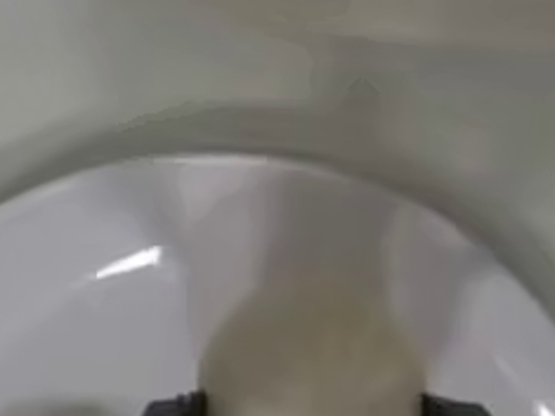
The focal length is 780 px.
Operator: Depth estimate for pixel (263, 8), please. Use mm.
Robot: 319 mm, roughly.
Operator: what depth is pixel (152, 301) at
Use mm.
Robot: Looks like 292 mm.
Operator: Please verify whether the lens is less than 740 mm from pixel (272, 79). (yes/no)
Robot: yes
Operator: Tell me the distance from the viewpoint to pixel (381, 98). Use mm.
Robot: Its depth is about 323 mm.
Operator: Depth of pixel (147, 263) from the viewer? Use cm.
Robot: 28.9 cm.
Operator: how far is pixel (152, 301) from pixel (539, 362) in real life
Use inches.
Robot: I'd say 6.0 in.
